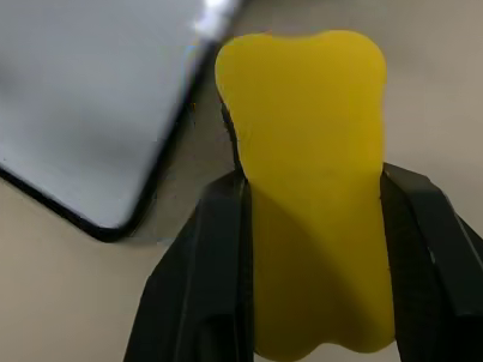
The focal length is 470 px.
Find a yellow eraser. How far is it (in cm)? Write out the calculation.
Location: (307, 178)
Edges: (299, 36), (313, 349)
Span in the image = sqrt((313 - 299)^2 + (349 - 36)^2) = 313 px
Actual span: about 6.2 cm
Distance from the camera = focal length * actual span / span in the image = 470 * 6.2 / 313 = 9.3 cm
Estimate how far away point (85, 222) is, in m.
0.175
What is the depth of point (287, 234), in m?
0.091
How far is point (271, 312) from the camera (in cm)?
8.9
